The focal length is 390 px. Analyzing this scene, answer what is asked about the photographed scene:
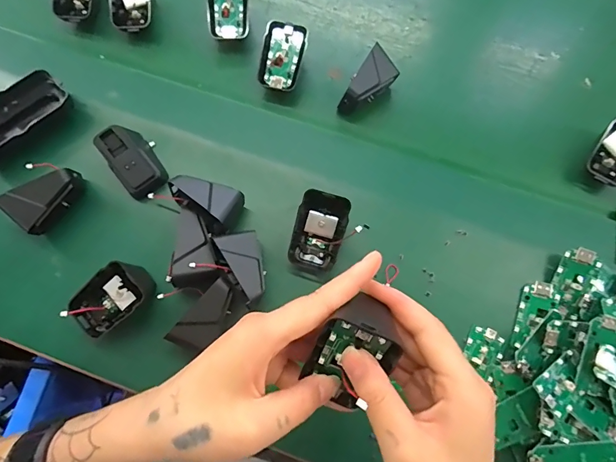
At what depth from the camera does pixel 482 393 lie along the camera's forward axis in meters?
0.198

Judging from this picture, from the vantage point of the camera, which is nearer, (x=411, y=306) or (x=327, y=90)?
(x=411, y=306)

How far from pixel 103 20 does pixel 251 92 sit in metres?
0.200

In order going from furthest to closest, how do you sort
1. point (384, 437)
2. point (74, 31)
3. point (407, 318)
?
point (74, 31), point (407, 318), point (384, 437)

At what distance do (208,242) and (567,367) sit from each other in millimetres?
320

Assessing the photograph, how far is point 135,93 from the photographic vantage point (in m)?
0.420

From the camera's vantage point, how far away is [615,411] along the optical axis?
30.7 centimetres

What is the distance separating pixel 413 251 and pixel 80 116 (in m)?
0.381

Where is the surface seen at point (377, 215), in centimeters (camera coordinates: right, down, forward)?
(7.7, -1.7, 42.8)

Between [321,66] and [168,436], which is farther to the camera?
[321,66]

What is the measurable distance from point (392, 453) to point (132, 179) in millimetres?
320

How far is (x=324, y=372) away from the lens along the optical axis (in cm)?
23.2

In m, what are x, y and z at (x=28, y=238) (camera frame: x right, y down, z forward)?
(-0.276, 0.007, 0.383)

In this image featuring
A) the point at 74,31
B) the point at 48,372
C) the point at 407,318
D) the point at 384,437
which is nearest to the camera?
the point at 384,437

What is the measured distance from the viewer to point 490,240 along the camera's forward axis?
0.399 metres

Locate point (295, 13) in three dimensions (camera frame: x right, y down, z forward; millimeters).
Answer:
(-15, -258, 461)

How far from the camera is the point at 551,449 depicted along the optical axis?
0.301 m

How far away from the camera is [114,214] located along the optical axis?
0.385 m

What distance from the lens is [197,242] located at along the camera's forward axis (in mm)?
340

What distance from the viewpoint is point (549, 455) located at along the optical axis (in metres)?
0.299

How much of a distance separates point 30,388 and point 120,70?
1.130 ft

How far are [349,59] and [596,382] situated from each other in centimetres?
38.8
